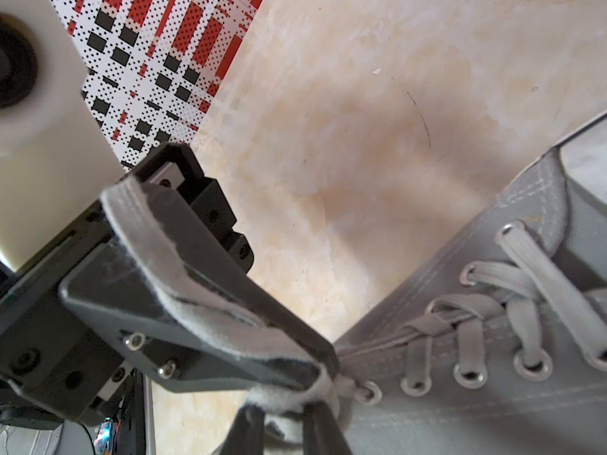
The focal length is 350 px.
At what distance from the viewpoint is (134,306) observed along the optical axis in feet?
0.316

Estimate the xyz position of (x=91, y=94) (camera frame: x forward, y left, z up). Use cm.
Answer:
(51.5, 32.9, 19.2)

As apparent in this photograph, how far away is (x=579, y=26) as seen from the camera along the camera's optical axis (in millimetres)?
167

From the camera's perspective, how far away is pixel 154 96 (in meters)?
0.553

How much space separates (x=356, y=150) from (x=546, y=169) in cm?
14.0

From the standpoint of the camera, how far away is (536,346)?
0.345 ft

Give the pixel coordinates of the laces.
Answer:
(188,299)

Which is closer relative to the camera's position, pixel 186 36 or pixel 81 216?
pixel 81 216

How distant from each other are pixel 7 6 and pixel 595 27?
213 millimetres

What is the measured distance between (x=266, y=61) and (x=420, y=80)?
246mm

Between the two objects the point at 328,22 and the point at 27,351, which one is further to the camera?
the point at 328,22

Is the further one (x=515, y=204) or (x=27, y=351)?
(x=515, y=204)

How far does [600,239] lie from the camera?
0.103 m

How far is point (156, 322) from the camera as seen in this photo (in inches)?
3.72

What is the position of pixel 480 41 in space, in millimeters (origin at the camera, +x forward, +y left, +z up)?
(204, -98, 97)

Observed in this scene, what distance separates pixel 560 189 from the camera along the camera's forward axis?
0.115 metres

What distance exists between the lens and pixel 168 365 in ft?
0.403

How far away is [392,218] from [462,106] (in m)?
0.068
